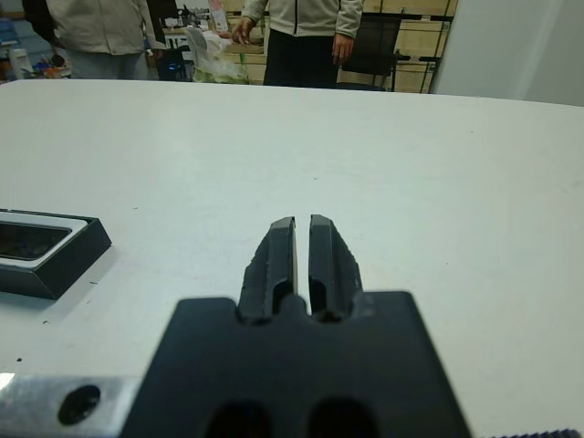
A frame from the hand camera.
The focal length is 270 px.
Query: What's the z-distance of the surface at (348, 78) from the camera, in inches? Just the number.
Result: 80.0
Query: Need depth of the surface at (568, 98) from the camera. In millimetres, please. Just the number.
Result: 1704
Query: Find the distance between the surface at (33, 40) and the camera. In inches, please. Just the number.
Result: 93.3
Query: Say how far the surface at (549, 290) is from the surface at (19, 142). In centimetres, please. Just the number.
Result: 54.8
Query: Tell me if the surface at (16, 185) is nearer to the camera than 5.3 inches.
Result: no
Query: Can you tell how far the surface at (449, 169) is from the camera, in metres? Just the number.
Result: 0.273
